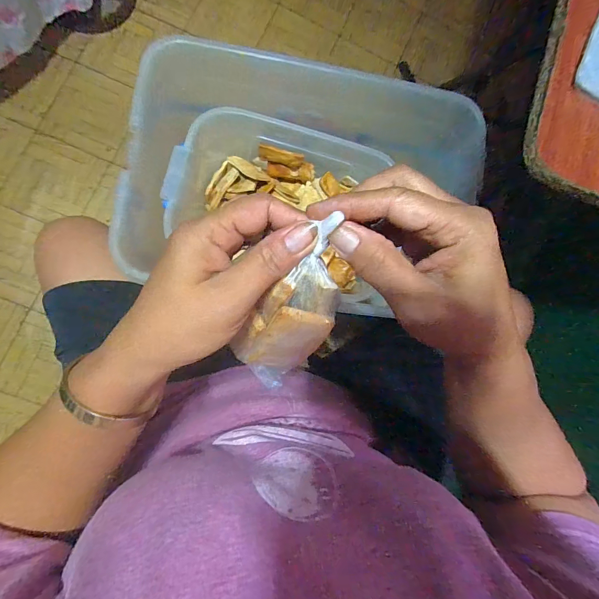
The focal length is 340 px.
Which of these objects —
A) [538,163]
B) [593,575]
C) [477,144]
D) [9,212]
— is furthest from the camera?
[9,212]

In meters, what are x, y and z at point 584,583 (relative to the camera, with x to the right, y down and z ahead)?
(0.162, 0.161, 0.195)

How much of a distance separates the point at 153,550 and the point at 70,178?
3.381 ft

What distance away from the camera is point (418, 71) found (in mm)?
1137

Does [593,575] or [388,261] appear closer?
[388,261]

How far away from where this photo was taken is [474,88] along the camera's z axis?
2.384ft

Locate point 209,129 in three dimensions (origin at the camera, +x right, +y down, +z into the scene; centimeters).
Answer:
(-15.0, -28.2, 57.0)

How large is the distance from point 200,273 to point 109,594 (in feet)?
0.49

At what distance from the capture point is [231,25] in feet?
3.41

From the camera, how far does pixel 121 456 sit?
0.744 feet

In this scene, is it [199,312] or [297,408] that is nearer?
[199,312]

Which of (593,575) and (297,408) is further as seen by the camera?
(297,408)

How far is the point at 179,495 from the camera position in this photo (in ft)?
0.65

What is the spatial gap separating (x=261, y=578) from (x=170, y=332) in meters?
0.13

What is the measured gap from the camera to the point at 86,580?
0.521 ft

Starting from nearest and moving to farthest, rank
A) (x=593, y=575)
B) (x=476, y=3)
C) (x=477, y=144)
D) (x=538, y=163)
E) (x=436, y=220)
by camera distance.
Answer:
(x=436, y=220) < (x=593, y=575) < (x=538, y=163) < (x=477, y=144) < (x=476, y=3)

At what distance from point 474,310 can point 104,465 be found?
24.2 cm

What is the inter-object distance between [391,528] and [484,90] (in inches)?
32.71

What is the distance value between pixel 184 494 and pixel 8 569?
9.7 centimetres

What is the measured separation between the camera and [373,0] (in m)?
1.17

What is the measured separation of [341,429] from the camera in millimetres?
327

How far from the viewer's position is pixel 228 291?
0.17 meters

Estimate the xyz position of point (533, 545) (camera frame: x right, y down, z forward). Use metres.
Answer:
(0.154, 0.162, 0.226)
